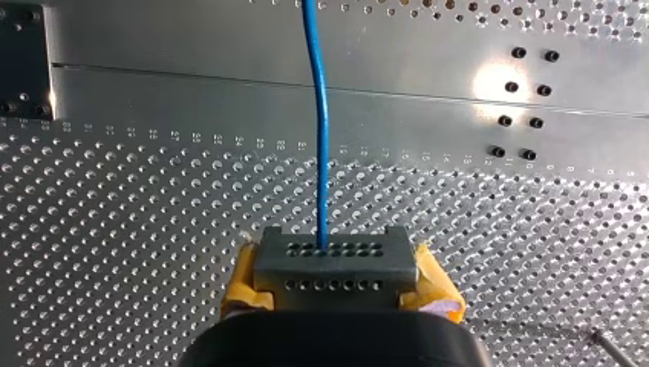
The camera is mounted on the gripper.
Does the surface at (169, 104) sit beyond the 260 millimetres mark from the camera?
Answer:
Yep.
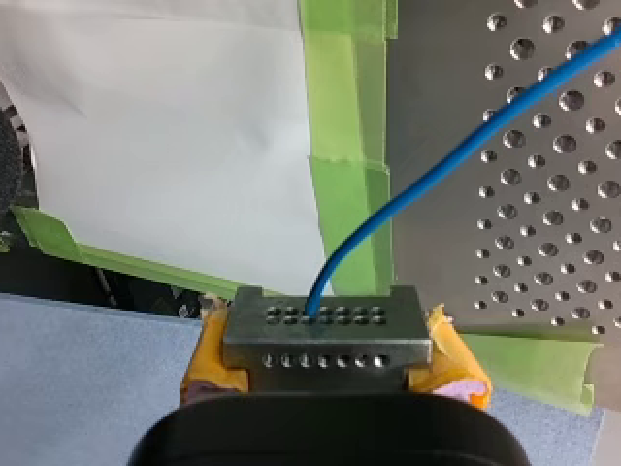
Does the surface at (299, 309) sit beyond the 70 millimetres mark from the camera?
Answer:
Yep.
